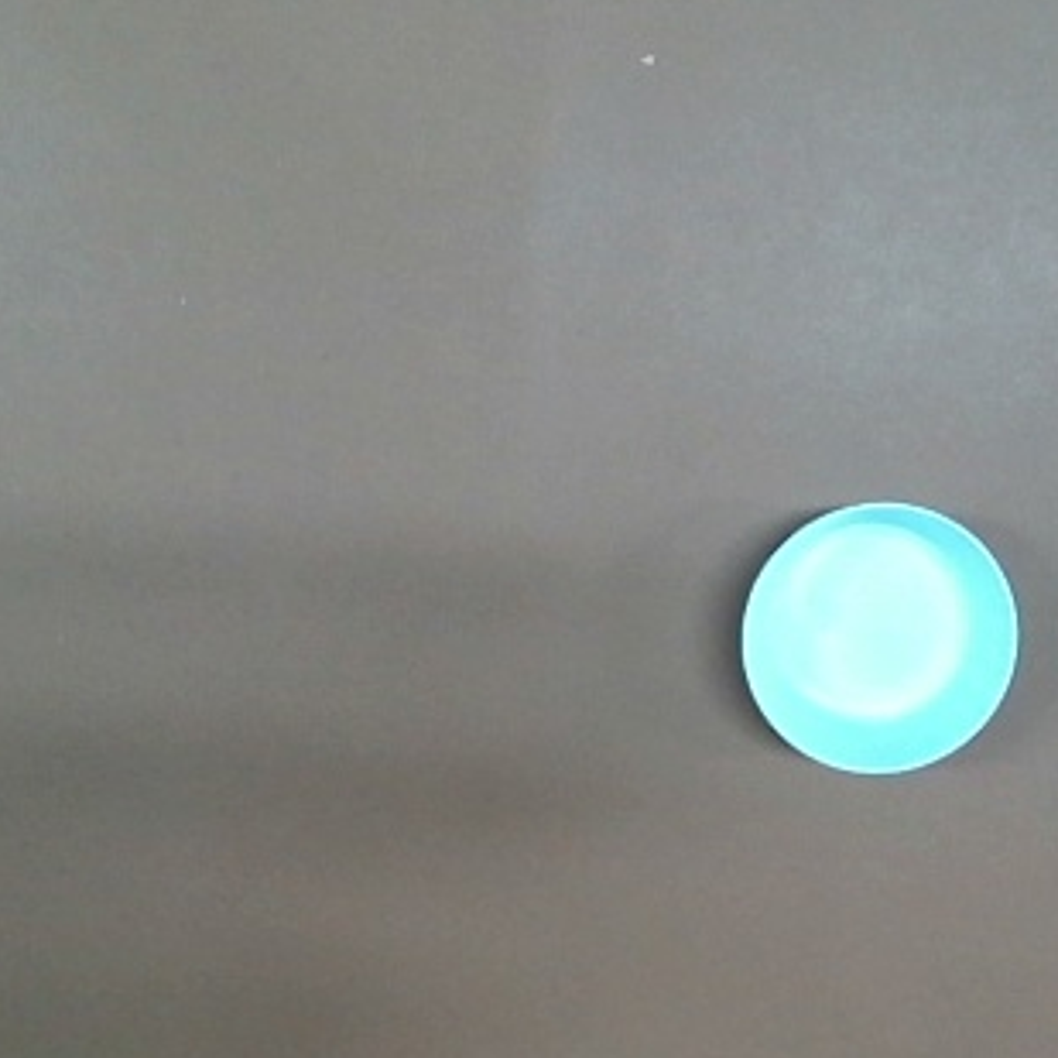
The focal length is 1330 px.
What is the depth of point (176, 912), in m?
0.656
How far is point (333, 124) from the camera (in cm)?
57.3
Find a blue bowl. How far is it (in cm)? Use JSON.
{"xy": [881, 604], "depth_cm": 60.8}
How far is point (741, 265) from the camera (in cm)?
58.2
